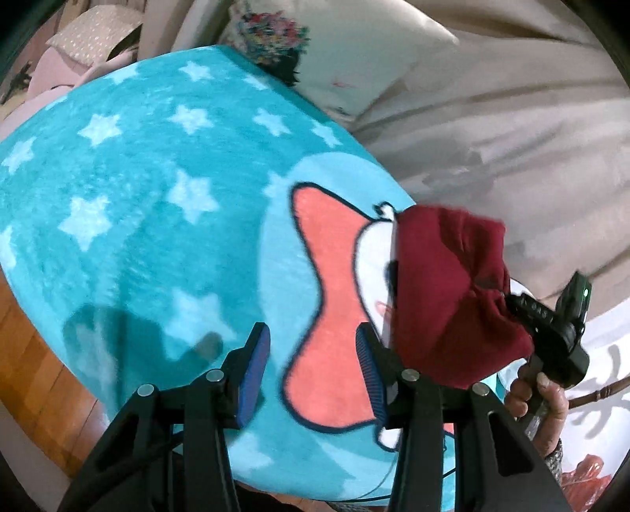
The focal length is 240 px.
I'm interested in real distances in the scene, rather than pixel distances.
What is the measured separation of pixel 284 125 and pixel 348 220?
164mm

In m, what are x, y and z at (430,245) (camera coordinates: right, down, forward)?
(0.159, -0.027, 0.305)

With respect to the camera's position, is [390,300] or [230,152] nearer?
[230,152]

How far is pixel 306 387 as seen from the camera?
7.61 inches

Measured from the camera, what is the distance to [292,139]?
0.30 metres

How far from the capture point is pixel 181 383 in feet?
0.46

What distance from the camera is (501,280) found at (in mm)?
235

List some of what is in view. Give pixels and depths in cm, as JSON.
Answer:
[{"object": "teal star blanket", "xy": [150, 189], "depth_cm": 17.0}]

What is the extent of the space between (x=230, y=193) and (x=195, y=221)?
0.159 feet

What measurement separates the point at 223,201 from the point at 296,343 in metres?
0.15

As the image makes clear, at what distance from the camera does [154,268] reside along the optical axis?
0.16 metres

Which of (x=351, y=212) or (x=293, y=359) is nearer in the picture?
(x=293, y=359)

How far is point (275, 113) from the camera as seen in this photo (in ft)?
0.98

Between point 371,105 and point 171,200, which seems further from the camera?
point 371,105

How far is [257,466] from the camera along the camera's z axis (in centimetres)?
14.0

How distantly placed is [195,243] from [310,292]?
0.12 metres

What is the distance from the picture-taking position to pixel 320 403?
7.64 inches

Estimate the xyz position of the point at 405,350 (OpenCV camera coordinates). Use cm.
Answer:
(10.2, 9.6, 24.7)
